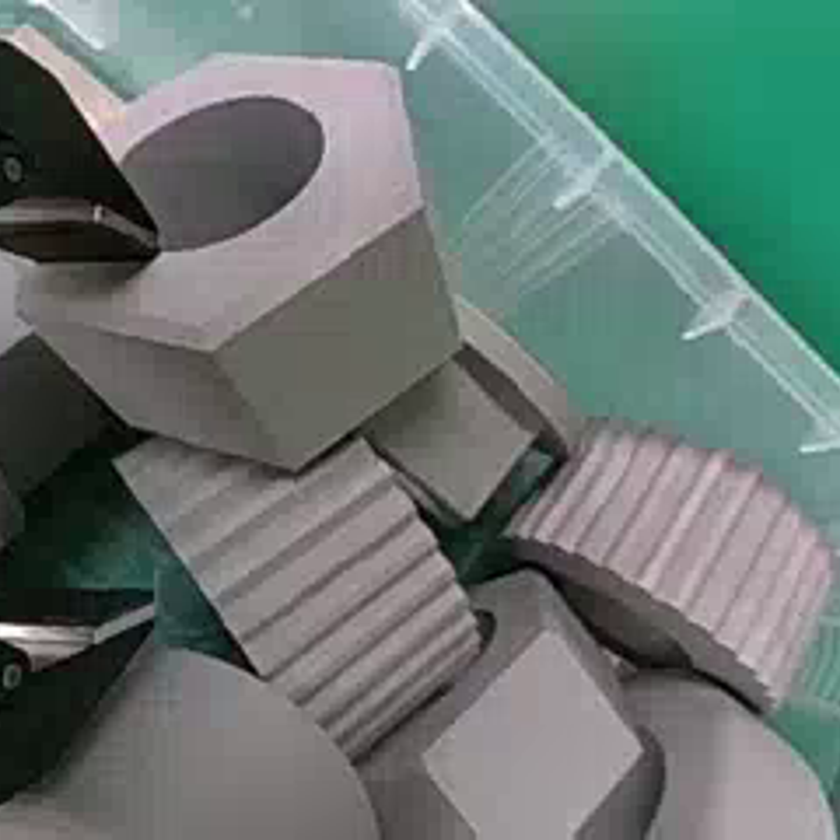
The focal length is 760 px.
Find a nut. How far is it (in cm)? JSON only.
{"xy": [337, 334], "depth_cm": 15.7}
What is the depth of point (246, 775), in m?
0.157
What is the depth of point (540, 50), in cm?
36.0
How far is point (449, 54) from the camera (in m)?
0.172
